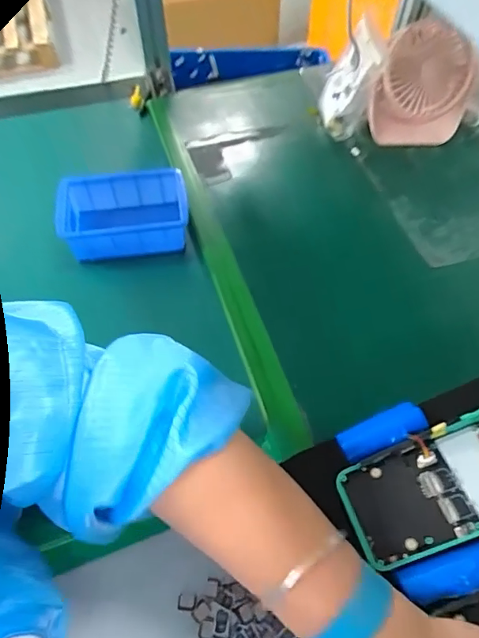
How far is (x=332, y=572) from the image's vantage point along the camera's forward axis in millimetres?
269

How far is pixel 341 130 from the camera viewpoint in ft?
2.20

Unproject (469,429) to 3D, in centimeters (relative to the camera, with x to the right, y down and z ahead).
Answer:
(17.5, 8.4, 35.8)

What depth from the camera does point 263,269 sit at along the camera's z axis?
2.359 feet

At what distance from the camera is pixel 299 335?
2.512ft

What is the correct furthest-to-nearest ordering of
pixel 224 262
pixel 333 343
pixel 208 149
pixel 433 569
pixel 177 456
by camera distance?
pixel 333 343 → pixel 208 149 → pixel 224 262 → pixel 433 569 → pixel 177 456

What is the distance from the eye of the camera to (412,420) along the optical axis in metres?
0.36

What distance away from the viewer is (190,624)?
0.36 m

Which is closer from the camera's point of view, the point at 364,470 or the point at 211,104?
the point at 364,470

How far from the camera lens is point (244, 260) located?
28.19 inches

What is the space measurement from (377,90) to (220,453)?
1.700 feet

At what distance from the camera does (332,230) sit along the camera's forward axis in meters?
0.69

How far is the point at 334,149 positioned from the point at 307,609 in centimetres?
57.1

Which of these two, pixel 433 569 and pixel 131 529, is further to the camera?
pixel 131 529

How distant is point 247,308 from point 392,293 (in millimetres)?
295

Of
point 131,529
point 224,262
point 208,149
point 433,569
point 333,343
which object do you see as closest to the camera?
point 433,569

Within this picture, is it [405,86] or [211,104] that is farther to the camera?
[211,104]

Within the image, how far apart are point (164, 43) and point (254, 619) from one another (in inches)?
29.90

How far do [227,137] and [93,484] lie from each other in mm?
551

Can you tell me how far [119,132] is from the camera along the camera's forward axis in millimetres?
701

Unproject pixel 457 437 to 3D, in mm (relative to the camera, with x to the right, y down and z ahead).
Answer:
(165, 90, 357)

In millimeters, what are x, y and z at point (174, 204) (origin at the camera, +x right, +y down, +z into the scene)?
(-84, -148, 608)

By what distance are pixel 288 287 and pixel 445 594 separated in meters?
0.49
